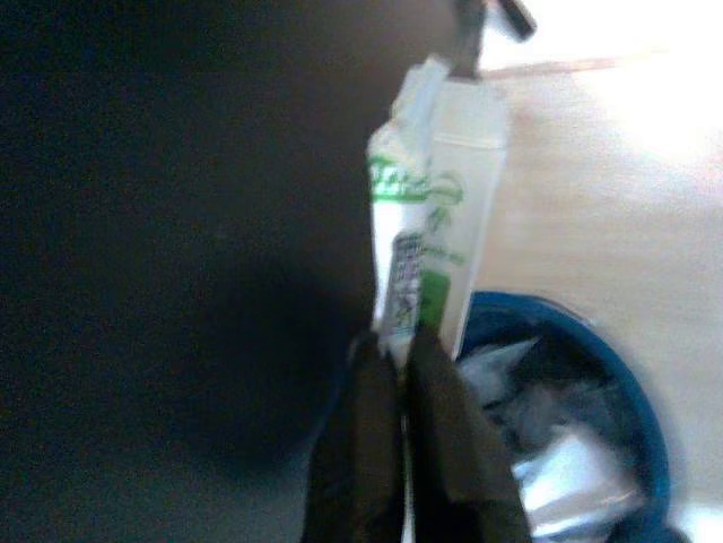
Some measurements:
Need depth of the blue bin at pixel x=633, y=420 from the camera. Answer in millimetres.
Depth: 429 mm.
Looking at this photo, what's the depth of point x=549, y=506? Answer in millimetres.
I'd estimate 436 mm.
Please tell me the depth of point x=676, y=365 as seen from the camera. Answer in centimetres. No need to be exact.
Its depth is about 55 cm.
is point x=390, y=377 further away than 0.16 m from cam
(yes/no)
No
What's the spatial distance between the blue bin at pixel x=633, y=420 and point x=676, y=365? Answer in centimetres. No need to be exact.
Best guess: 18 cm.
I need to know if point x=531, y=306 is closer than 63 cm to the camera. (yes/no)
Yes
